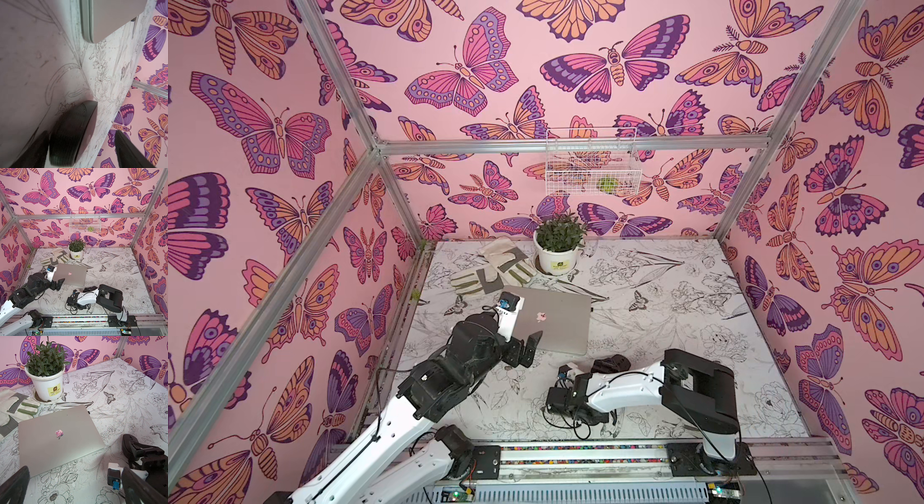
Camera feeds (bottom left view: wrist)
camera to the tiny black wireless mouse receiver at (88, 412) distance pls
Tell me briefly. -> 44.4 cm.
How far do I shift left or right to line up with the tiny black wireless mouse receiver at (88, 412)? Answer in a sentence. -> I'd say 6.1 cm right.
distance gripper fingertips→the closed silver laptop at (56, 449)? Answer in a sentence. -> The fingertips are 26.8 cm from the closed silver laptop at (56, 449).
